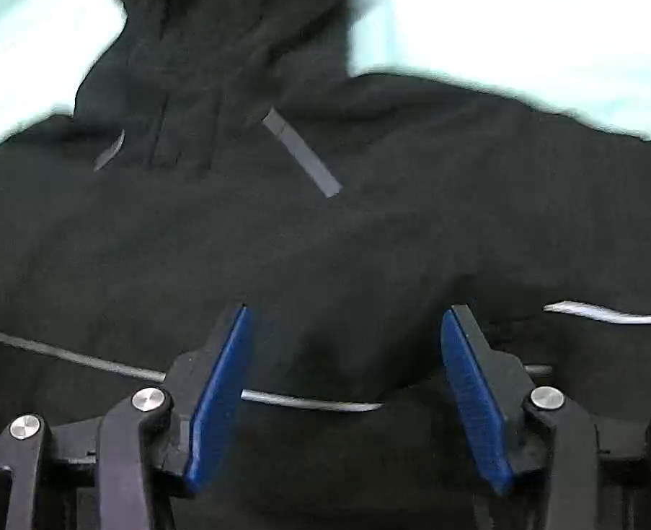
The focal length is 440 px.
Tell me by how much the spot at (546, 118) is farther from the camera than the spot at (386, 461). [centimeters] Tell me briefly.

Looks like 6.5 cm.

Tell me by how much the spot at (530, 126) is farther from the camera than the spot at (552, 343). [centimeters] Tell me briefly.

Looks like 6.3 cm.

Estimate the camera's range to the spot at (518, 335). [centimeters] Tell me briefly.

Roughly 18.3 cm from the viewpoint.

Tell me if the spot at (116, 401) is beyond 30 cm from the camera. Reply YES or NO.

NO

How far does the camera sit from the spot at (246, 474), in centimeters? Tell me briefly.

18.1 cm.

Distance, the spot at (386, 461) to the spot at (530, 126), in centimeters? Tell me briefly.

Around 20.0 cm, point to point.

